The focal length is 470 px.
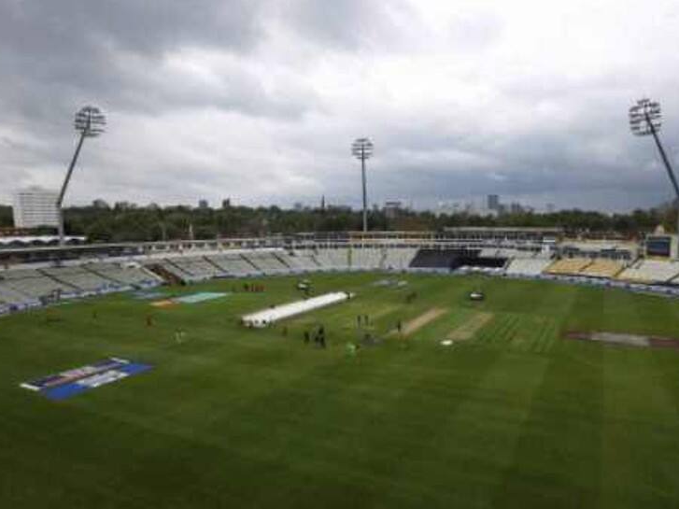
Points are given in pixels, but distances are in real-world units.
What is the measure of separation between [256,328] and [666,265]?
5149 centimetres

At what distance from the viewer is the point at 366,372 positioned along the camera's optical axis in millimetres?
24931

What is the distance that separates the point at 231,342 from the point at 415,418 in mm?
16893

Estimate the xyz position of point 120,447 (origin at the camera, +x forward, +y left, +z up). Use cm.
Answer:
(1762, 775, -690)

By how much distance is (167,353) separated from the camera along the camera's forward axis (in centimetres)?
2986

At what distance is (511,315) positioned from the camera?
1541 inches

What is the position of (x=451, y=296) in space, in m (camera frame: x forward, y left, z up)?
(49.36, -11.94, -4.49)

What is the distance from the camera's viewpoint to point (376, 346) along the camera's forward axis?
3001 cm

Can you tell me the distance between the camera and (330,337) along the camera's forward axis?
32765mm

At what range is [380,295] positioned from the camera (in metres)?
50.9

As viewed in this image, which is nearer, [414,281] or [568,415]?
[568,415]

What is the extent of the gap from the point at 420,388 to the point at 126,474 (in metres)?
12.5

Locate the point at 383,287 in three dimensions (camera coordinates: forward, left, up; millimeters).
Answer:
(57210, -5431, -4005)

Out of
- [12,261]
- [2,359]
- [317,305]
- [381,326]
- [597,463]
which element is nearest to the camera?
[597,463]

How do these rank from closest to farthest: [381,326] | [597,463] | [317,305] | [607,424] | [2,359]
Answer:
1. [597,463]
2. [607,424]
3. [2,359]
4. [381,326]
5. [317,305]

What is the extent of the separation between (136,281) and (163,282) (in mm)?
3288

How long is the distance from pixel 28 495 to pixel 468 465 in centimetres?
1332

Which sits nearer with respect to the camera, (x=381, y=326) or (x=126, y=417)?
(x=126, y=417)

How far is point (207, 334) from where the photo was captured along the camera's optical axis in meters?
34.6

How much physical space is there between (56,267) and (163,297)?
1886cm

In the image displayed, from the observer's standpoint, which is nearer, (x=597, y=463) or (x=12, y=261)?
(x=597, y=463)

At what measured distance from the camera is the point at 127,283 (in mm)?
61820

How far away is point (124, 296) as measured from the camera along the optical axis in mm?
54122
